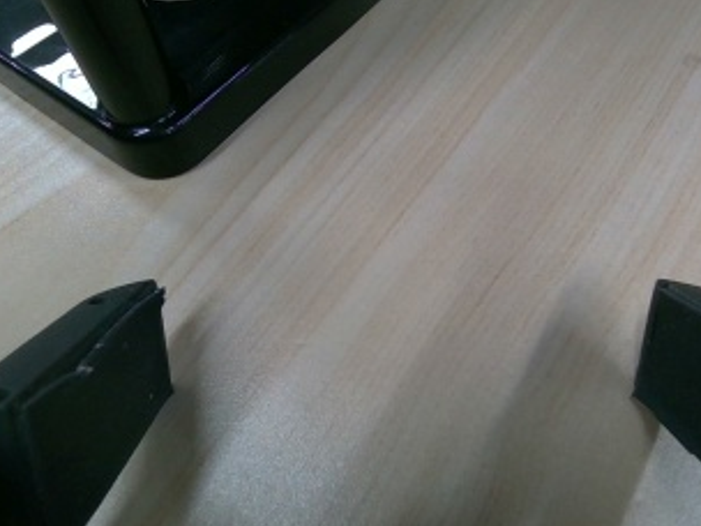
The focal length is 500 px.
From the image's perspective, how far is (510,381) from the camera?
98 millimetres

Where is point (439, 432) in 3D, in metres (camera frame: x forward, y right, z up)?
(0.093, 0.017, -0.032)

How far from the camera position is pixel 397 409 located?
95 mm

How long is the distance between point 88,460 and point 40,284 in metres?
0.057

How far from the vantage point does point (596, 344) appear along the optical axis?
10.1 centimetres

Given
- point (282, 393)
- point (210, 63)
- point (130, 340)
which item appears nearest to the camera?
point (130, 340)

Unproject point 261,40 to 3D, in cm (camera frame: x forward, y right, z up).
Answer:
(12.3, -2.2, 5.5)

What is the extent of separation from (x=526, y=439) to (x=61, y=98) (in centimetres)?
12.5

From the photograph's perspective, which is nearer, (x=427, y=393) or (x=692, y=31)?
(x=427, y=393)

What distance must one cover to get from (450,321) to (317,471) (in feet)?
0.130

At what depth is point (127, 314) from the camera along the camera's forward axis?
0.074 meters

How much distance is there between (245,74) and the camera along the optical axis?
4.70 inches

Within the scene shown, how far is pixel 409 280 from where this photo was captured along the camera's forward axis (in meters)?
0.108

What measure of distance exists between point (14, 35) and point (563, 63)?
0.143 m

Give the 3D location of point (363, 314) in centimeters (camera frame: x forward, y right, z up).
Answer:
(10.4, 0.3, -1.1)

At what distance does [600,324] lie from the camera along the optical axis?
0.339ft

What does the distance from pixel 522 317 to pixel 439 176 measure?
39 millimetres

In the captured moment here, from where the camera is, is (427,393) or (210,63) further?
(210,63)

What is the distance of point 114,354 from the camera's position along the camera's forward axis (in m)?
0.069

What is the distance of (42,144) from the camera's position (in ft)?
0.407

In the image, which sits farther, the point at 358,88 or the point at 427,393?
the point at 358,88

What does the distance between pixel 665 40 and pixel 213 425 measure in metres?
0.158

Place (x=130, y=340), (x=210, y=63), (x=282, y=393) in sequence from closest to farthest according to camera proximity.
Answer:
1. (x=130, y=340)
2. (x=282, y=393)
3. (x=210, y=63)
